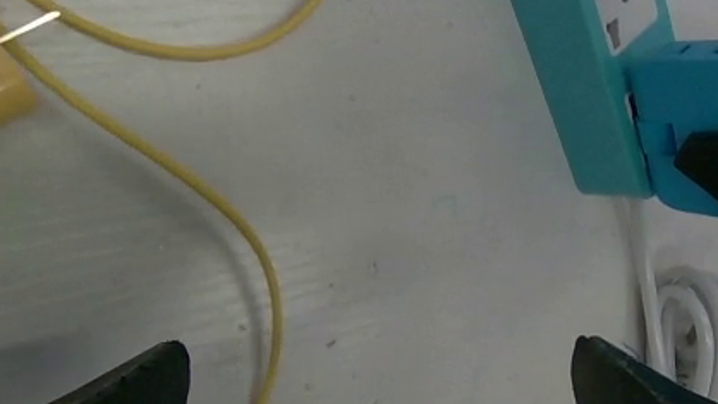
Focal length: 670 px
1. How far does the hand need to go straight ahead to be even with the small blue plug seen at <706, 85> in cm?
10.6
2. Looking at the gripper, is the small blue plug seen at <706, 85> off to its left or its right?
right
